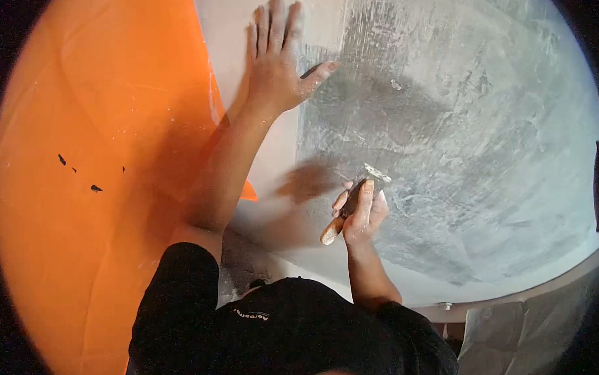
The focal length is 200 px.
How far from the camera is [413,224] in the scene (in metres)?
0.438

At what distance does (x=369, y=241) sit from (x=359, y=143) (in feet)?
0.548

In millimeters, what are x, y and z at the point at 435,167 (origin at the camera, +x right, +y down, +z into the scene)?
(230, -33, 286)

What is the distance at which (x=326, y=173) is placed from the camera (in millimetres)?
453

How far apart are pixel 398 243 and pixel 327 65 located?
0.535m

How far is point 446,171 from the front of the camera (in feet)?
0.914

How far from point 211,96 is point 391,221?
1.703ft

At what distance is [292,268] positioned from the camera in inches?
63.00

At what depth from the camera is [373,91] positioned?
24.7 centimetres

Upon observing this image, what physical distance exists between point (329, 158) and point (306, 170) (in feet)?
0.287

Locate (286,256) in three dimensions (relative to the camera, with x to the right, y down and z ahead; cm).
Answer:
(-9.6, 52.3, 148.0)

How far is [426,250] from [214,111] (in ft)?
2.230

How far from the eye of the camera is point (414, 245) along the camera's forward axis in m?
0.512

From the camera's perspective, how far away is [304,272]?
1.583 m

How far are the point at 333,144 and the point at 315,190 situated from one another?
18.4 centimetres

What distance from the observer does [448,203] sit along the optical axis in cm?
32.7

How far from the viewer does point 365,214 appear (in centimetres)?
28.4

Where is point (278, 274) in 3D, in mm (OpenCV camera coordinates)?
(-179, 726, 1588)
